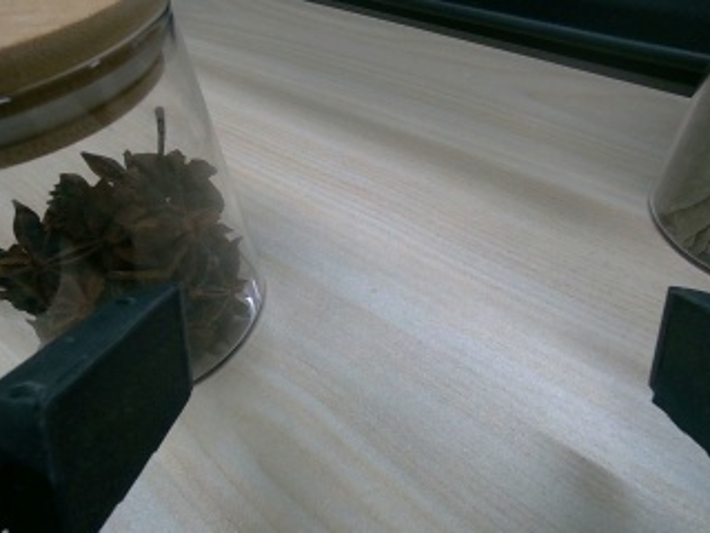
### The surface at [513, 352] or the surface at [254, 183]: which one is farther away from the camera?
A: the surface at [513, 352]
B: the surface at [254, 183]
B

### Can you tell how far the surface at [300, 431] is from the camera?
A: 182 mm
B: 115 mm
B

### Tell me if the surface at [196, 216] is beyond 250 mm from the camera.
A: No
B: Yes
A

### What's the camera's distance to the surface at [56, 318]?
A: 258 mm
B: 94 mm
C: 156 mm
B

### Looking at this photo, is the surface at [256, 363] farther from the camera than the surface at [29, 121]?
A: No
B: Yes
B

